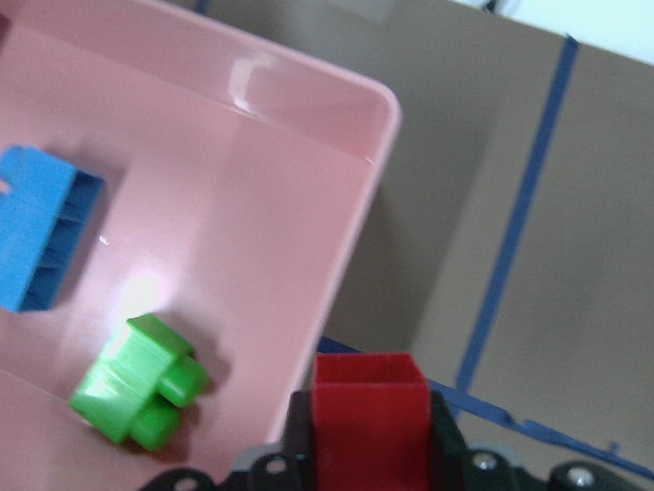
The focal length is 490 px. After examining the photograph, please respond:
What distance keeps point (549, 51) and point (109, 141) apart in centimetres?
29.7

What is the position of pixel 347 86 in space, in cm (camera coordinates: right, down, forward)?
(0.9, -7.3, 22.7)

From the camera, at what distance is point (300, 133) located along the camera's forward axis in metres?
0.321

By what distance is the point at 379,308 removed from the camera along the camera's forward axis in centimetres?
31.2

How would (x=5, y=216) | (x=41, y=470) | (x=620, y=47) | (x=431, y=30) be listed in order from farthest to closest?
(x=620, y=47) > (x=431, y=30) > (x=5, y=216) > (x=41, y=470)

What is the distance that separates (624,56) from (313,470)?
1.059 feet

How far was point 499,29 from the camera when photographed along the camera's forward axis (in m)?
0.319

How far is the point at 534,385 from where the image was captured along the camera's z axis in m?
0.301

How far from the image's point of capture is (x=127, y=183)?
0.332 m

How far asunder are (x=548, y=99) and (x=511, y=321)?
0.144 metres

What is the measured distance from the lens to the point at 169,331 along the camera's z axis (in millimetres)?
317

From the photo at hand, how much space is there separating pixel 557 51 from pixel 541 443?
0.246 m

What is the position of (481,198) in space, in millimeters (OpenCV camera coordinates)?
(98, -30, 312)

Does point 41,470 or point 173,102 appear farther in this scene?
point 173,102

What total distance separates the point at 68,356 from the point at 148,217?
10.6cm

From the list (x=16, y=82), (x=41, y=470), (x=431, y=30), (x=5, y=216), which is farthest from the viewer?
(x=16, y=82)

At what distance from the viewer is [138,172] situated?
33.2cm

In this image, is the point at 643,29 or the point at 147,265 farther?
the point at 643,29

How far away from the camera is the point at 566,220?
307 mm

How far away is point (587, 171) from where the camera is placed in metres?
0.308

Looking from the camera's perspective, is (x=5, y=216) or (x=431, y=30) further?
(x=431, y=30)

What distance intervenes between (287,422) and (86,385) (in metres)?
0.206

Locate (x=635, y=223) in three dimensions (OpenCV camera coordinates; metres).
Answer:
(0.191, -0.014, 0.303)
